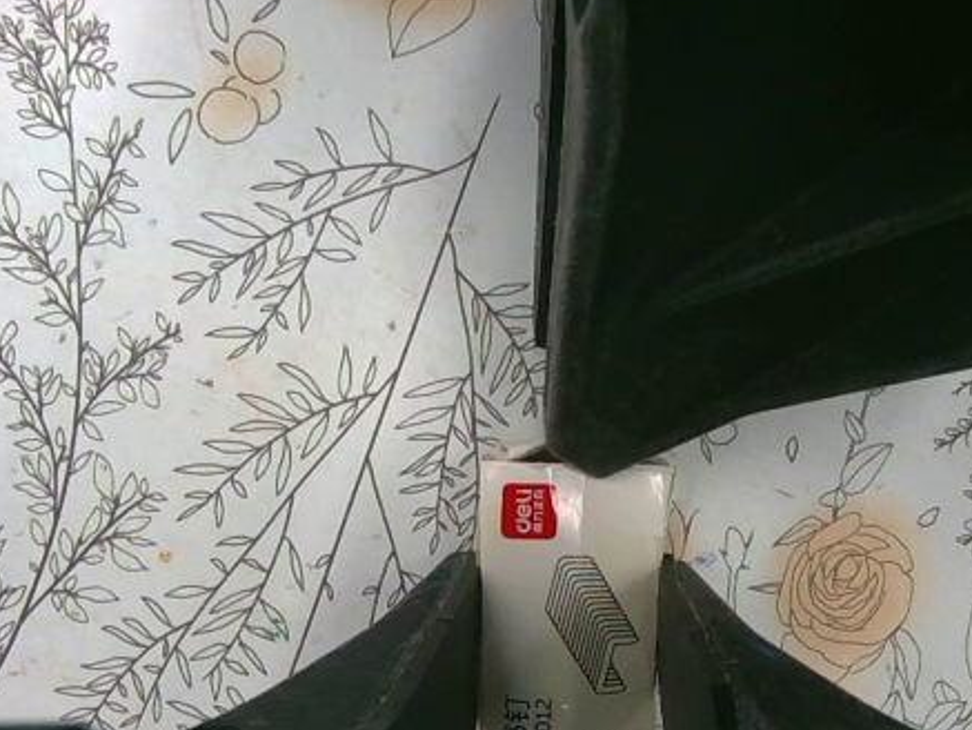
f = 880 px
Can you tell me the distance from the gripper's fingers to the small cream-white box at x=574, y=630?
0.6 in
